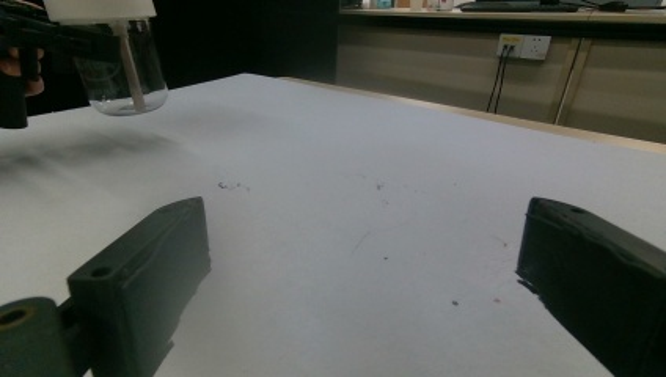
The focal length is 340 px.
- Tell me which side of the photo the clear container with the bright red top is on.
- Its top is white, not red; it's on the left.
- Which is closer to where the photo was taken from, pixel [559, 95] or pixel [619, 24]?
- Pixel [619, 24].
- How far is pixel [559, 95] from the bottle near [121, 66]?
- Approx. 145.9 centimetres.
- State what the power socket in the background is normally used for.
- Supplying electricity to devices
- Determine whether pixel [256, 142] is positioned farther from the camera than the bottle near [121, 66]. True or false?
- True.
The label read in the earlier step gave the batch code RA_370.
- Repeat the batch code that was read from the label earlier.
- RA_370
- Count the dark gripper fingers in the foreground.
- There are two dark gripper fingers.
- Does pixel [124, 175] appear closer to the camera than pixel [407, 321] in this picture? True or false?
- False.
